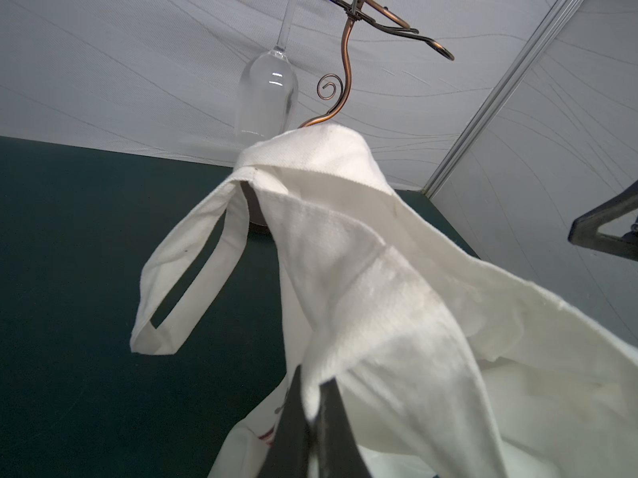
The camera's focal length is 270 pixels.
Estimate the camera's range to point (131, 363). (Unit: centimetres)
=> I'd estimate 26.6 cm.
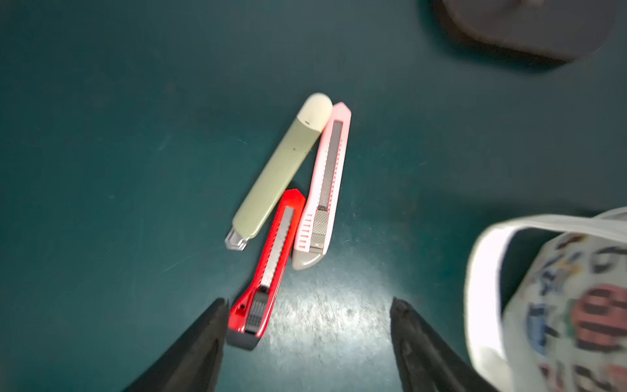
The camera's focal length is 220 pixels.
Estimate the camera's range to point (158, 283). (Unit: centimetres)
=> I'd estimate 21.1 cm.
